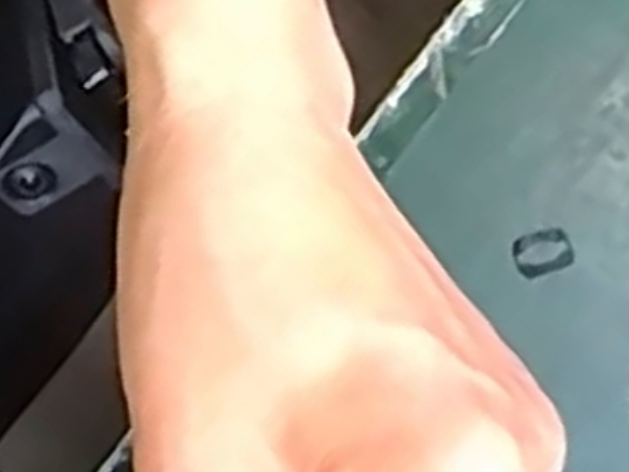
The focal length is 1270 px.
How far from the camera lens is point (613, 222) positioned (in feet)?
1.038

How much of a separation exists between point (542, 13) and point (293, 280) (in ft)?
0.488

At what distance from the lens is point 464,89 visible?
323 mm

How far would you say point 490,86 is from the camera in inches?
12.72

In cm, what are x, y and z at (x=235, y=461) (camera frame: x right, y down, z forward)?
(-1.3, 3.6, 20.9)

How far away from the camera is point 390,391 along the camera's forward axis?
201 mm

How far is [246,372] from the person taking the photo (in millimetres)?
208

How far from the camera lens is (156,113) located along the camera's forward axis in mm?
229

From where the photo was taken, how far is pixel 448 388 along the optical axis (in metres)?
0.202

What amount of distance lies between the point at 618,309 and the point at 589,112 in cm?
5.0

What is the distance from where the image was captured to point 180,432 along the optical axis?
0.691ft

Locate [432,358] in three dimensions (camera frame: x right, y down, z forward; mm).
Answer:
(19, 19, 205)

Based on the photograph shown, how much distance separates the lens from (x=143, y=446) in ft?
0.711

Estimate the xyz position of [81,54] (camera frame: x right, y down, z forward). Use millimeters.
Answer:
(-51, -40, 276)
